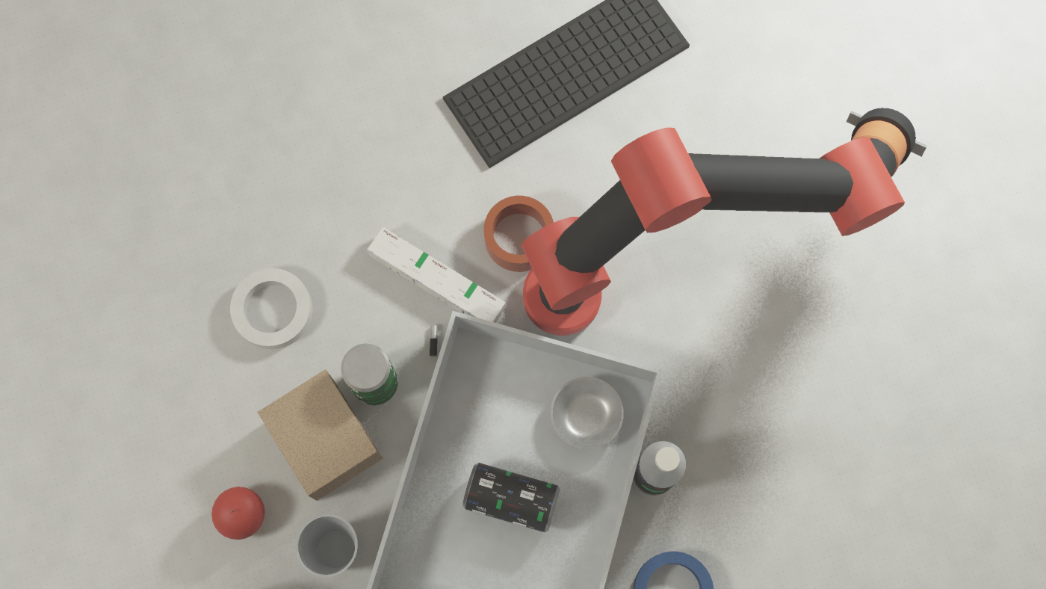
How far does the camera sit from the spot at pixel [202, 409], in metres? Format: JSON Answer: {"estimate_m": 1.87}
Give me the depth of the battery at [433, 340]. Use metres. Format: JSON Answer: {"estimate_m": 1.88}
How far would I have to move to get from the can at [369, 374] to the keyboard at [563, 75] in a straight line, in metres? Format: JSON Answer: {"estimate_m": 0.55}
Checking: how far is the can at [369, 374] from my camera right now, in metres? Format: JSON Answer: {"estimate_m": 1.76}
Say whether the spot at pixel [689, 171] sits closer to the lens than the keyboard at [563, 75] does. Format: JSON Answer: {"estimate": true}
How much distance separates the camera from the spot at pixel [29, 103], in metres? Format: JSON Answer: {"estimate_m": 1.98}
